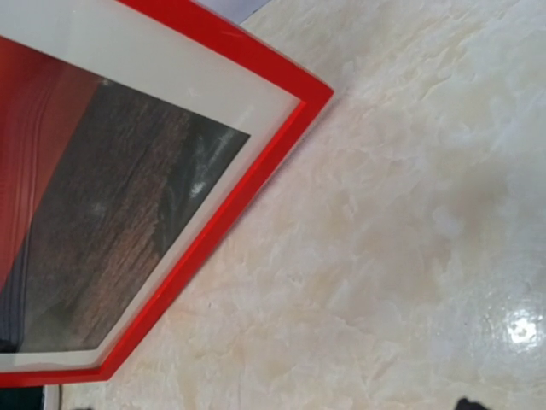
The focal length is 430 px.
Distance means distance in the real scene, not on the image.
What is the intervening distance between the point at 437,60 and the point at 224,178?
7.57 inches

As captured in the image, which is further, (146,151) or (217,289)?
(217,289)

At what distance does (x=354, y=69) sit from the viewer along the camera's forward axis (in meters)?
0.368

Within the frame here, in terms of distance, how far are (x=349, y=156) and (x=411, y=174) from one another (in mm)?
63

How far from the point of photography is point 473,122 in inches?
10.19

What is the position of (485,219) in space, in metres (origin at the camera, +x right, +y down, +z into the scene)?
(0.123, 0.008, 0.231)

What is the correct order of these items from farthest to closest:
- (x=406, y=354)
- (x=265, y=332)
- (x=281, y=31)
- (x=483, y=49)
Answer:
1. (x=281, y=31)
2. (x=265, y=332)
3. (x=483, y=49)
4. (x=406, y=354)

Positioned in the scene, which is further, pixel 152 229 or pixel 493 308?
pixel 152 229

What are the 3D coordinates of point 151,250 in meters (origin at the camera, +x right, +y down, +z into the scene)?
(-0.105, 0.041, 0.382)

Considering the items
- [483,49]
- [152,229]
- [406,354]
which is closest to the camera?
[406,354]

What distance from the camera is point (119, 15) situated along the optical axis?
22.6 cm

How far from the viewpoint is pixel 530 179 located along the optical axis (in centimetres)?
21.8

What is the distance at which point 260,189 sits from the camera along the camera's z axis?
405mm

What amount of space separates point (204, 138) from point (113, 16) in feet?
0.389

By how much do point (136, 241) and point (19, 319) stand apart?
0.135 metres

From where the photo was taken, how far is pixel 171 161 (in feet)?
1.055

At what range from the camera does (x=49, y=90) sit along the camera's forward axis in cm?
23.6

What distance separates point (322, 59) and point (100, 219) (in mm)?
254

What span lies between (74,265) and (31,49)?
193 millimetres

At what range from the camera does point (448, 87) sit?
0.931ft

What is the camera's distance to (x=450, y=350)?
0.717 feet

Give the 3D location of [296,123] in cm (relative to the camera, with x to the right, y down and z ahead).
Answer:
(2.2, -6.6, 34.7)

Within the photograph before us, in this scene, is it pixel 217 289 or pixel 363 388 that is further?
pixel 217 289
